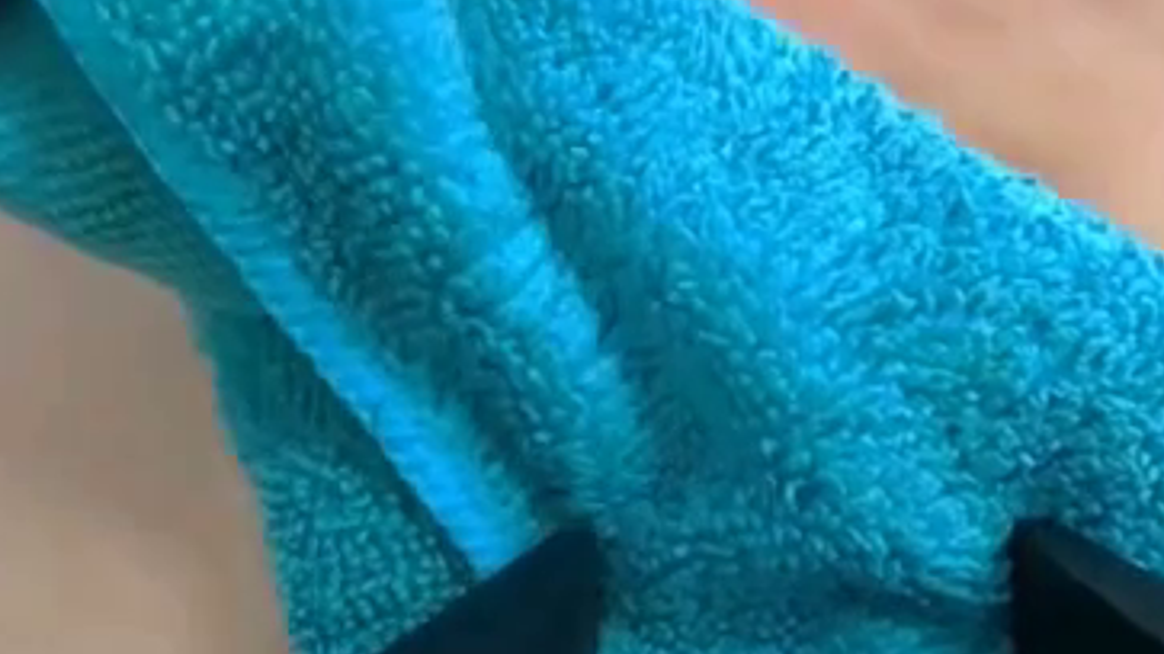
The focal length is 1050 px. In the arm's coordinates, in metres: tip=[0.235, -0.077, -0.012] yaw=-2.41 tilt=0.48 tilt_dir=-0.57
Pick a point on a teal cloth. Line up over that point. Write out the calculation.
Teal cloth: at (610, 283)
Spot straight below the gripper: (802, 571)
Error right in the picture ≈ -0.020 m
Error up in the picture ≈ 0.030 m
Picture right, in the arm's axes = (cos(yaw), sin(yaw)) = (cos(-2.41), sin(-2.41)) = (-0.744, -0.668)
Picture up, in the arm's axes = (-sin(yaw), cos(yaw)) = (0.668, -0.744)
Move = error right * picture right + error up * picture up = -0.020 * (-0.744, -0.668) + 0.030 * (0.668, -0.744) = (0.035, -0.009) m
Target = tip + move = (0.235, -0.077) + (0.035, -0.009) = (0.270, -0.086) m
Distance to move = sqrt(0.035^2 + (-0.009)^2) = 0.036 m
Lined up to begin with (within 0.02 m)? 0.036 >= 0.02, so no
